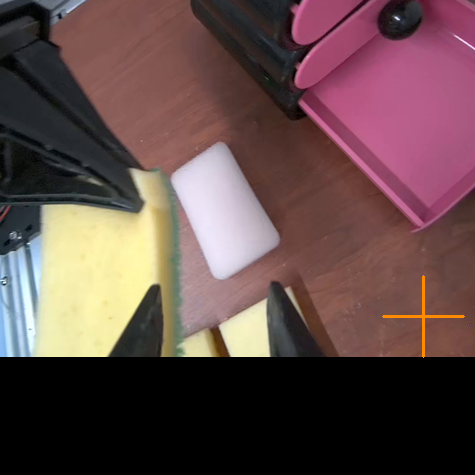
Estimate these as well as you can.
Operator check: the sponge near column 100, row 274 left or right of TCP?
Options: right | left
left
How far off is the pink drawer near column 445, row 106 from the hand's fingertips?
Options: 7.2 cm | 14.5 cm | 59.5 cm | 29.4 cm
29.4 cm
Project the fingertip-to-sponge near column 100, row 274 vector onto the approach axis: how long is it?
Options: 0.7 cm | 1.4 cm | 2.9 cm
2.9 cm
